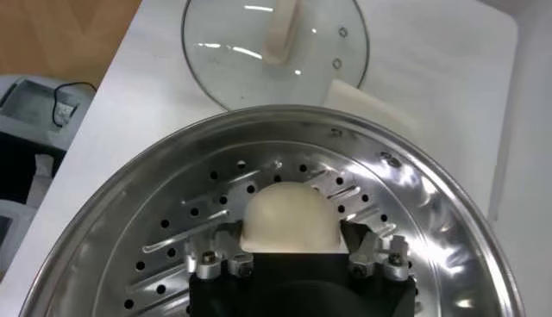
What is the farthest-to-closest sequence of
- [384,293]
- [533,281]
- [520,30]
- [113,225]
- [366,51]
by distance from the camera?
1. [520,30]
2. [366,51]
3. [533,281]
4. [113,225]
5. [384,293]

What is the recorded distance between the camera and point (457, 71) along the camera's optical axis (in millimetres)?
465

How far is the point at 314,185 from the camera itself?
0.25m

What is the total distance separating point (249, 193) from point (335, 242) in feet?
0.27

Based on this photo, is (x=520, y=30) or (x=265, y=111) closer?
(x=265, y=111)

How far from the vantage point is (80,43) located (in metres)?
1.13

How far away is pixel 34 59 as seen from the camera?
1094 mm

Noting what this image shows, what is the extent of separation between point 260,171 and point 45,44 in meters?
1.34

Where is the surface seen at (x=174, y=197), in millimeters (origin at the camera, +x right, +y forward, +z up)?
(-85, 230, -31)

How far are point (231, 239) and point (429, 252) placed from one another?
167 millimetres

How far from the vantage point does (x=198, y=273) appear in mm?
144

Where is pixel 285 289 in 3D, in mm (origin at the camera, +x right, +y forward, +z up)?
(3, 132, -61)

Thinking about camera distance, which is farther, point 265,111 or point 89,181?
point 89,181

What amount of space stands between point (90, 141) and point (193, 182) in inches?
8.96

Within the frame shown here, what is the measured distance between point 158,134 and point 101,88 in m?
0.10

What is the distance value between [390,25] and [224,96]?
0.30 m

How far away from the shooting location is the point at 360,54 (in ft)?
1.45

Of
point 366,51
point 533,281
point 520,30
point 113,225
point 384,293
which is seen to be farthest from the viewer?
point 520,30

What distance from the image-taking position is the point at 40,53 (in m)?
1.10

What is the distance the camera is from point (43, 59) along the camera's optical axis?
109.8 cm

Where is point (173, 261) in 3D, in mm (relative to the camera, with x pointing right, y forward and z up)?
(-88, 235, -85)

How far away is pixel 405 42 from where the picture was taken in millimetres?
460

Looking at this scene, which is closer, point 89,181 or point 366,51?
point 89,181
